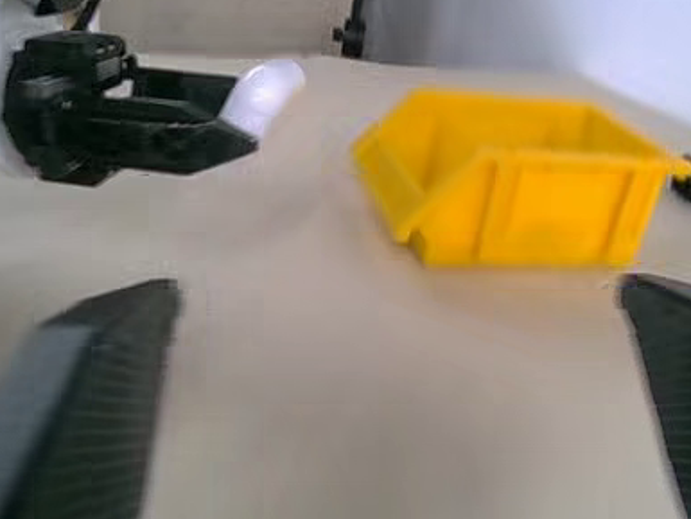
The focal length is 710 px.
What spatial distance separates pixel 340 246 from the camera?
431mm

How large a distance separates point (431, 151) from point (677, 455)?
424 millimetres

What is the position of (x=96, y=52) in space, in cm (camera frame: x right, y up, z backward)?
(-10.6, 8.8, -30.3)

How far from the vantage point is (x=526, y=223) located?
0.416m

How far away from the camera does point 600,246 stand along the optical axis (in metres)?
0.443

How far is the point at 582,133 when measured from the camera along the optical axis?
1.705ft

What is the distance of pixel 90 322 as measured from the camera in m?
0.080

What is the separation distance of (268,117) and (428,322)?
13.4 cm

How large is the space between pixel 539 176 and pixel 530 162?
0.55 inches

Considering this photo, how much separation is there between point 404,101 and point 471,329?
18.3 centimetres

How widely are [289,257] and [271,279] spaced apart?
0.028 m

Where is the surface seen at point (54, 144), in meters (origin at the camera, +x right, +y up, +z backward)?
(-0.122, 0.048, -0.299)

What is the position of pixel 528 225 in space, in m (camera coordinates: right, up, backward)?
(0.109, 0.020, -0.418)

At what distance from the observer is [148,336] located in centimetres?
9.2

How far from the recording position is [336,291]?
0.384 meters

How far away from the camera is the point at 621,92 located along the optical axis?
0.904m

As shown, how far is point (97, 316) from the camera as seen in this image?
0.270 feet

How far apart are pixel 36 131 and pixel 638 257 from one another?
377 mm
